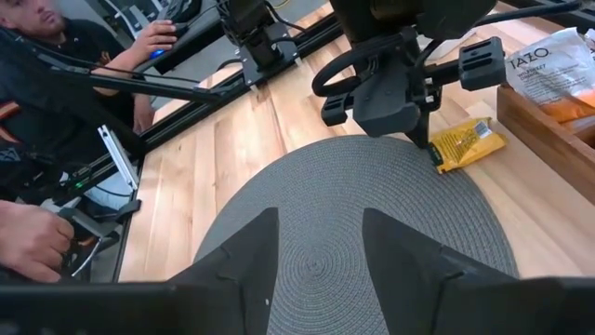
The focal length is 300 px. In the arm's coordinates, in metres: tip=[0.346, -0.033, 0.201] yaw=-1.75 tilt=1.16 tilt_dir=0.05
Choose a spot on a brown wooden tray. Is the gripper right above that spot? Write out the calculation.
Brown wooden tray: at (548, 121)
Going straight down, the gripper lands: below the image
Error right in the image ≈ 0.154 m
Error up in the image ≈ 0.147 m
Image right, in the arm's axes = (cos(yaw), sin(yaw)) = (cos(-1.75), sin(-1.75)) = (-0.178, -0.984)
Image up, in the arm's axes = (-sin(yaw), cos(yaw)) = (0.984, -0.178)
Move = error right × image right + error up × image up = 0.154 × (-0.178, -0.984) + 0.147 × (0.984, -0.178) = (0.117, -0.178) m
New position = tip + move = (0.346, -0.033) + (0.117, -0.178) = (0.463, -0.211) m
Length of the move = √(0.117² + (-0.178)²) = 0.213 m
Lined up (within 0.02 m)? 0.213 ≥ 0.02, so no
